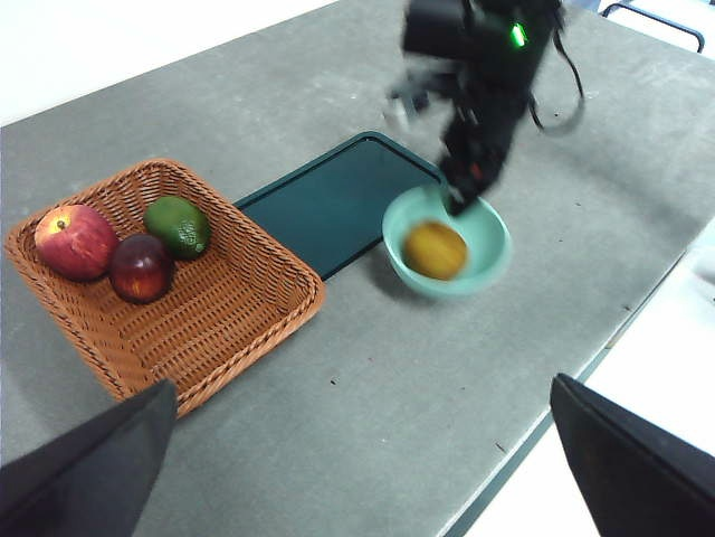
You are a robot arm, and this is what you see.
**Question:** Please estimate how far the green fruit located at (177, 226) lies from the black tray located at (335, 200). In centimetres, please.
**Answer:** 19.9

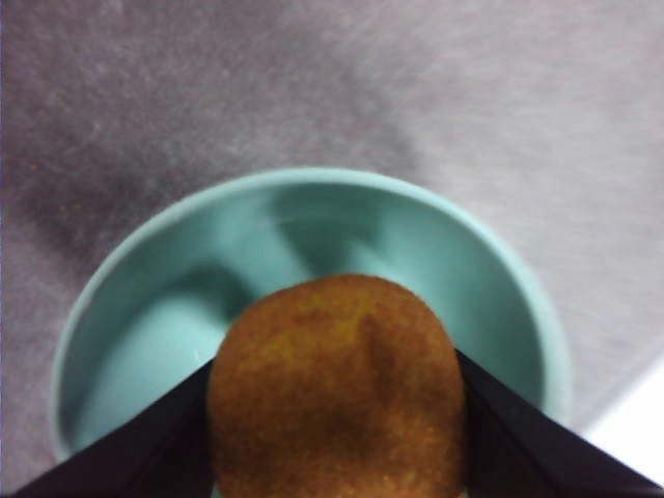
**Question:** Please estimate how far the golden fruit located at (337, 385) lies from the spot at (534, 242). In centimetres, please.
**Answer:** 12.2

